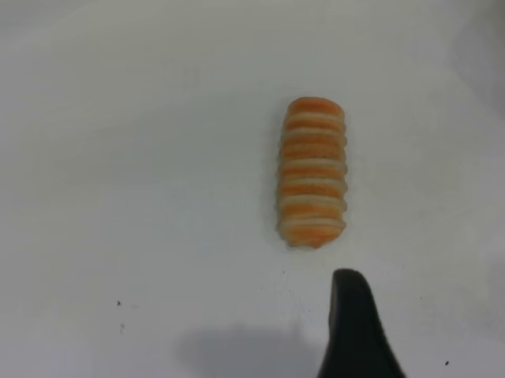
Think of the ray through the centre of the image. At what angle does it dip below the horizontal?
72°
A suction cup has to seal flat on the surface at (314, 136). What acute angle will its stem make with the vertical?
2°
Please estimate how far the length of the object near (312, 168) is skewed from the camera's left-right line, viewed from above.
86°
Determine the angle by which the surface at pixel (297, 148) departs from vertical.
61°
